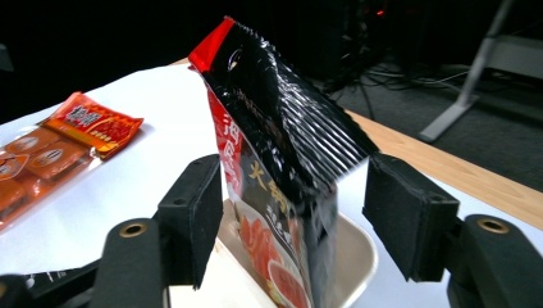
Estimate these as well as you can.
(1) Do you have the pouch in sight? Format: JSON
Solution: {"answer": true}
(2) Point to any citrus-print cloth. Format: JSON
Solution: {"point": null}
